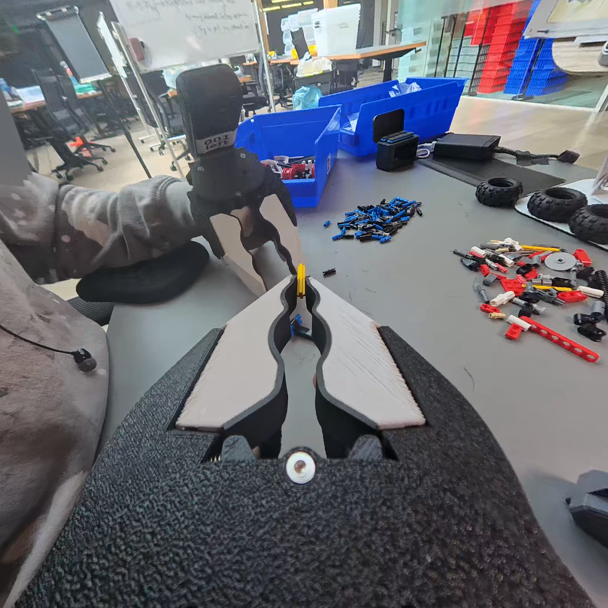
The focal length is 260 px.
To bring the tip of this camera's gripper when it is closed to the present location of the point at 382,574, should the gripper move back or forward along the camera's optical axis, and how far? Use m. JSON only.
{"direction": "back", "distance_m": 0.113}

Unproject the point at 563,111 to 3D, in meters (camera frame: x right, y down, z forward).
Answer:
(2.923, -2.164, 2.870)

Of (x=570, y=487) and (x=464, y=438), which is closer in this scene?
(x=464, y=438)

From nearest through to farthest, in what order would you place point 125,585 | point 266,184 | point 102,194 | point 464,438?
point 125,585 < point 464,438 < point 266,184 < point 102,194

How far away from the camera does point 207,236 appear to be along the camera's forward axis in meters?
0.242

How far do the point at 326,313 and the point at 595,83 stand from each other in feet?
18.763

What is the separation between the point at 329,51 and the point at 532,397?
191.48 inches

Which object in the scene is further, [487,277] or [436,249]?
[436,249]

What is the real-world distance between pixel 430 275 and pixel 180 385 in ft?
0.953

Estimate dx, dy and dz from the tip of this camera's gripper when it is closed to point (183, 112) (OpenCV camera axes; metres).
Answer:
(-0.089, -0.128, 0.037)

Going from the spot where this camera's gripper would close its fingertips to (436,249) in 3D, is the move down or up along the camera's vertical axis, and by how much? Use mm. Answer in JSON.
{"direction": "up", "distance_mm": 55}

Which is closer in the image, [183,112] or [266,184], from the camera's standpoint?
[183,112]

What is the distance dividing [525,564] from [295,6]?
749.5 centimetres

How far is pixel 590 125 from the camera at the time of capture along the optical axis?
2.444 meters

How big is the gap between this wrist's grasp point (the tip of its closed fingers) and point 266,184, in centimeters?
15.9

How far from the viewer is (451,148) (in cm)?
51.7

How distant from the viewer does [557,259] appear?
0.274 metres

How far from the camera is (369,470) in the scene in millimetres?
51

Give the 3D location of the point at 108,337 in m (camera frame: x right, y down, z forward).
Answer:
(-0.224, 0.038, 0.292)

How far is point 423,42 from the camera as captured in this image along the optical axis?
2.645 m

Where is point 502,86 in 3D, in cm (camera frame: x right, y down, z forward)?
(303.3, -332.4, 390.0)

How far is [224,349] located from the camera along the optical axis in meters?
0.085

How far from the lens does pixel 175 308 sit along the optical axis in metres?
0.313

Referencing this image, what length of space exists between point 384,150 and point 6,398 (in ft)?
1.997

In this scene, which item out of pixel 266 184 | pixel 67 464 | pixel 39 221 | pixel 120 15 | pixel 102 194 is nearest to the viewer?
pixel 67 464

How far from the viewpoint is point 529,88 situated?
3468mm

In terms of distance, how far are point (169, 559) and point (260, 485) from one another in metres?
0.016
